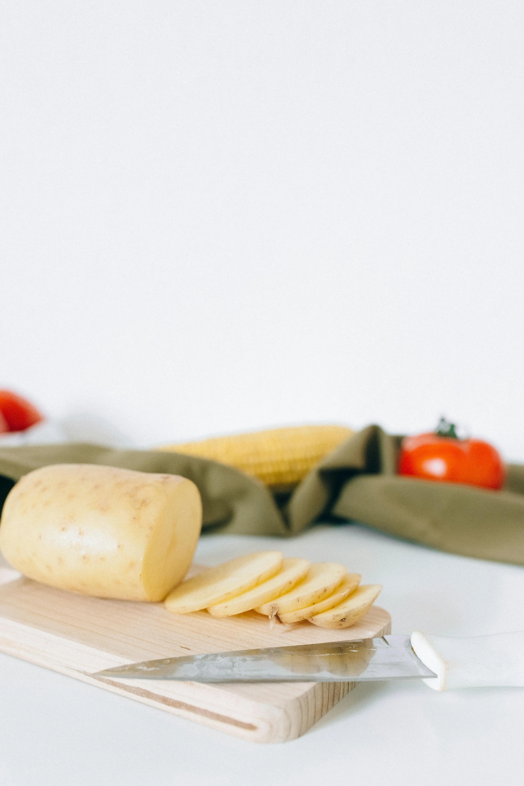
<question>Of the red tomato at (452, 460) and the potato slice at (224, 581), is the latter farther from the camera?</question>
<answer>no</answer>
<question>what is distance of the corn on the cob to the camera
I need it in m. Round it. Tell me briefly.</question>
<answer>About 0.80 m.</answer>
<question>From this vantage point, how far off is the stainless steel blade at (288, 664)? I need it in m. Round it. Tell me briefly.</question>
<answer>Approximately 0.48 m.</answer>
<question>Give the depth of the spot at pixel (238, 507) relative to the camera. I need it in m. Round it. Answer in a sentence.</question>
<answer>The spot at pixel (238, 507) sits about 0.74 m away.</answer>
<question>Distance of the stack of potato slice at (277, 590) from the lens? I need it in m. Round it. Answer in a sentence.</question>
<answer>The camera is 0.52 m from the stack of potato slice at (277, 590).</answer>
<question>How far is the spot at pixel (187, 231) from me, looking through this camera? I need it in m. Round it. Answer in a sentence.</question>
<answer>It's 1.06 m away.</answer>
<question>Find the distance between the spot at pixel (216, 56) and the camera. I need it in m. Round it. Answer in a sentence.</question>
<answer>Its depth is about 1.01 m.</answer>
